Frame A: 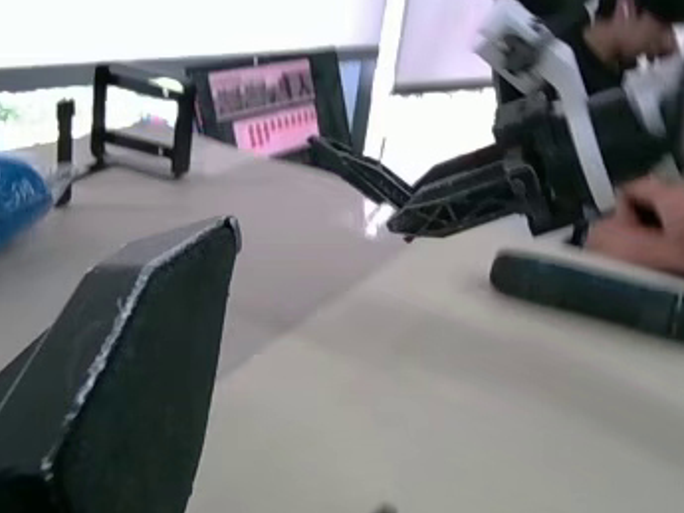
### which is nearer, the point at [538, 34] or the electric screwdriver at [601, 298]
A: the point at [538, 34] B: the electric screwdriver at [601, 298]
A

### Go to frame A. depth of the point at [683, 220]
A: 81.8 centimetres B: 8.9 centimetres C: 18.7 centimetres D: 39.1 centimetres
A

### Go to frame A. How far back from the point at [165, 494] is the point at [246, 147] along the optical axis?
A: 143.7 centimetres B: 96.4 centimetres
B

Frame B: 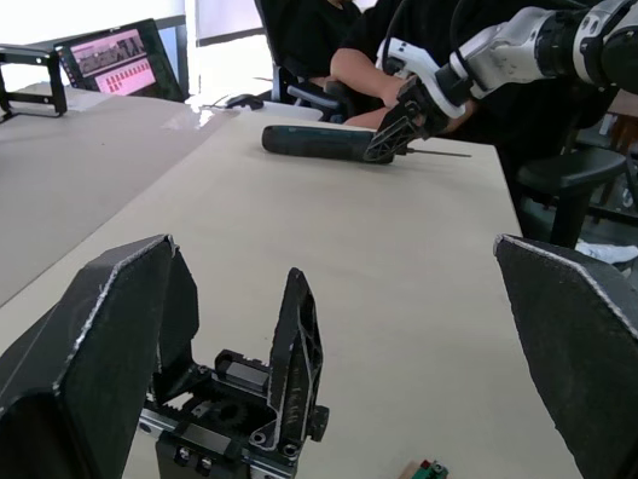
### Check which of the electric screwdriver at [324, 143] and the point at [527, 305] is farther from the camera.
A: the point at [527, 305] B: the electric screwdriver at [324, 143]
B

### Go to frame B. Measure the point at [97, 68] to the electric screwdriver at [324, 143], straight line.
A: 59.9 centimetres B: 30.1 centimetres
A

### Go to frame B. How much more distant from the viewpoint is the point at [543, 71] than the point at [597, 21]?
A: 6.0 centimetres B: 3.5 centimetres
A

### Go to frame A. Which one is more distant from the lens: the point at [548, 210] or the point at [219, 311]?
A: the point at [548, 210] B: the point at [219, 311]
A

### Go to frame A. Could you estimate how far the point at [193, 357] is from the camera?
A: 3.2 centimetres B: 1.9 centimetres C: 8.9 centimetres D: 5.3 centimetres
C

